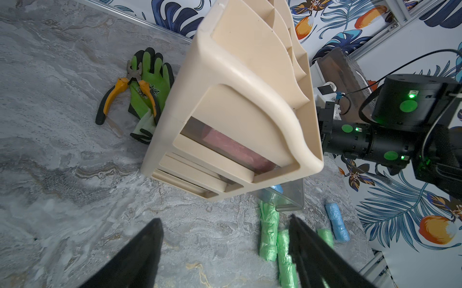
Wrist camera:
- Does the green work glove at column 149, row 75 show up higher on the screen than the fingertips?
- Yes.
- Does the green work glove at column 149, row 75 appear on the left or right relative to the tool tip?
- Left.
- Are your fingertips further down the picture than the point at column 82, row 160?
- Yes.
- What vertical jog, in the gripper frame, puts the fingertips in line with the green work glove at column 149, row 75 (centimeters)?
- Up by 3.7 cm.
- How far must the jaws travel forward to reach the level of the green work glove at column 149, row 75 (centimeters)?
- Approximately 33.4 cm.
